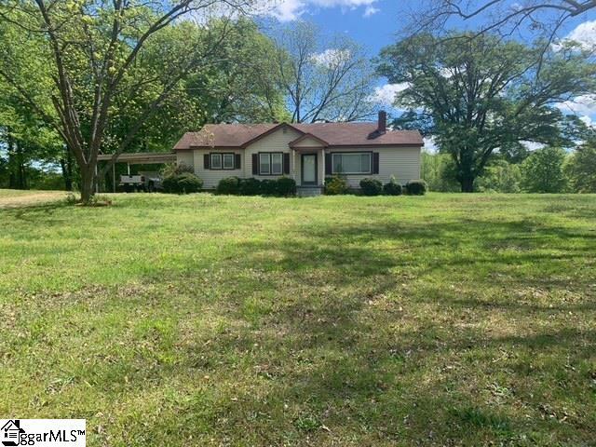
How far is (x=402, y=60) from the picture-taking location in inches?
1374

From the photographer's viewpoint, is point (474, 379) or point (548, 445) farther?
point (474, 379)

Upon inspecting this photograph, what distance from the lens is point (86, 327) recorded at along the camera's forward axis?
4.12 meters

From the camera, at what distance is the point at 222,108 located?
99.9ft

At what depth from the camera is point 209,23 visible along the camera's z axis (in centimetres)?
1569

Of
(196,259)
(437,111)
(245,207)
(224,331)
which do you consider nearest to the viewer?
(224,331)

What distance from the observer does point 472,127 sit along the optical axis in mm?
35469

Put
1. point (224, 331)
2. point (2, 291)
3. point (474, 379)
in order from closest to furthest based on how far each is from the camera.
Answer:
point (474, 379) < point (224, 331) < point (2, 291)

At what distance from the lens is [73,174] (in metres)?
40.5

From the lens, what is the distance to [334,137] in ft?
86.9

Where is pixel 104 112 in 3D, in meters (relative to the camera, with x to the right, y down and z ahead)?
(-6.62, -3.81, 15.20)

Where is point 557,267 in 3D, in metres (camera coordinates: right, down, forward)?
(3.88, 0.66, 6.64)

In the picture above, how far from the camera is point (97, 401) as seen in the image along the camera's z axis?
286 centimetres

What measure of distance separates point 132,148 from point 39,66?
75.3ft

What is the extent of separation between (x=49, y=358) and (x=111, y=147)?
102ft

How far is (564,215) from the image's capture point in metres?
13.3

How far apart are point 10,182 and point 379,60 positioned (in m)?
32.8

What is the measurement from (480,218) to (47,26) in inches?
493

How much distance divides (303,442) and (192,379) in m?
1.05

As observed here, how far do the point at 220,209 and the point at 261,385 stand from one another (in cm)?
1232

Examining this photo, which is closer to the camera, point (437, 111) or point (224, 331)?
point (224, 331)

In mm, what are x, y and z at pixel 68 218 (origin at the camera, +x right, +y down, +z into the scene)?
(-6316, -141, 12211)

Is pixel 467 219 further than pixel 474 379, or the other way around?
pixel 467 219
